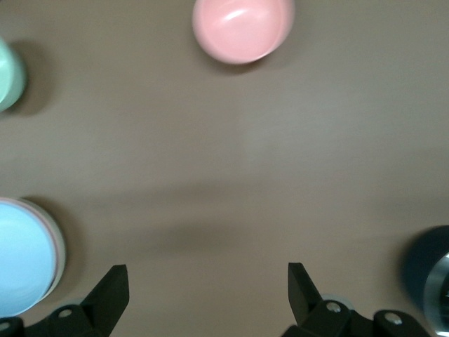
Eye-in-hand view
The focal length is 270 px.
The side-to-side move that centers the gripper on the pink plate at pixel (236, 31) is 3cm right.
Per the wrist feed, pointing the jaws at the pink plate at pixel (236, 31) needs a move up.
The gripper's remaining advance to be level with the pink plate at pixel (236, 31) is 28cm.
